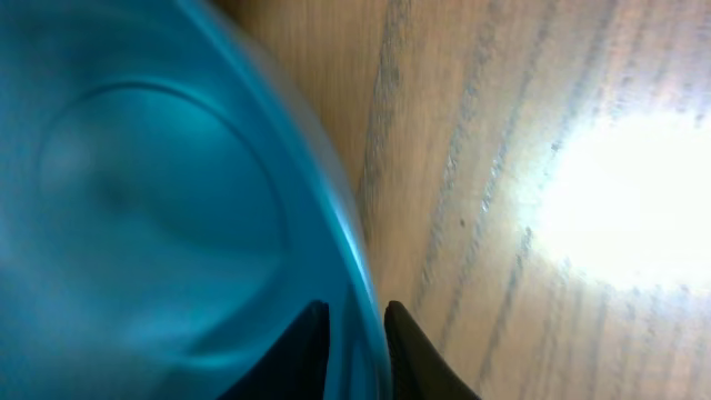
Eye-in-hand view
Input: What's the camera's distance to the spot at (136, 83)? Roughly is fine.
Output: 10 cm
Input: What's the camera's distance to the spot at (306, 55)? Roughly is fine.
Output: 10 cm
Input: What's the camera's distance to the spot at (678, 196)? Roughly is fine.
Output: 10 cm
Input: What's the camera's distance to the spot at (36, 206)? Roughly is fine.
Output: 12 cm
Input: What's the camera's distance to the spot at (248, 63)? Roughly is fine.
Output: 10 cm
